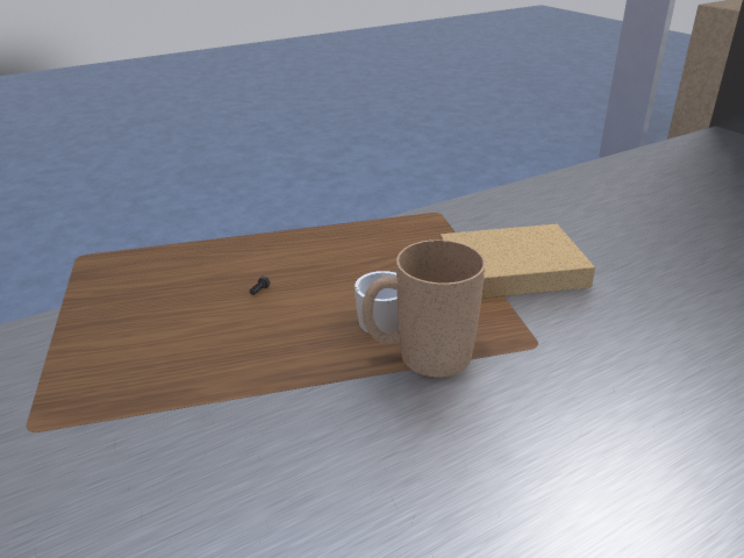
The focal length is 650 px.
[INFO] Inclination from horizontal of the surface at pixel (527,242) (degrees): 0
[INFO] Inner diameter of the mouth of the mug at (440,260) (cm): 7
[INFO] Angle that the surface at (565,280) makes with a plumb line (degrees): 0
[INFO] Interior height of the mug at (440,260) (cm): 10
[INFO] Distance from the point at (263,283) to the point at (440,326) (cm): 24
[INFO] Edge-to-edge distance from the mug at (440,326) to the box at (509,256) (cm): 6
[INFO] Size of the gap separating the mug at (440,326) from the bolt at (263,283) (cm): 17
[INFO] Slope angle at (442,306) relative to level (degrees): 89
